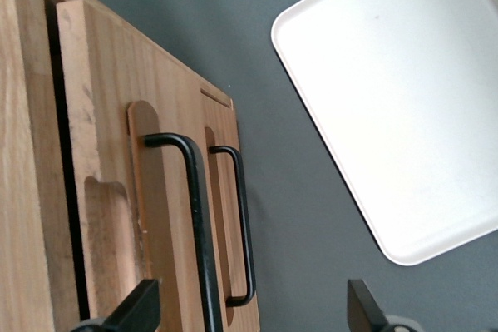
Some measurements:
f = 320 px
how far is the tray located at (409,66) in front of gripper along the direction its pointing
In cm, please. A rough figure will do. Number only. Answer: 29
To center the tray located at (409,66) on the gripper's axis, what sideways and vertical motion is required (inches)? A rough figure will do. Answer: right 8 / up 6
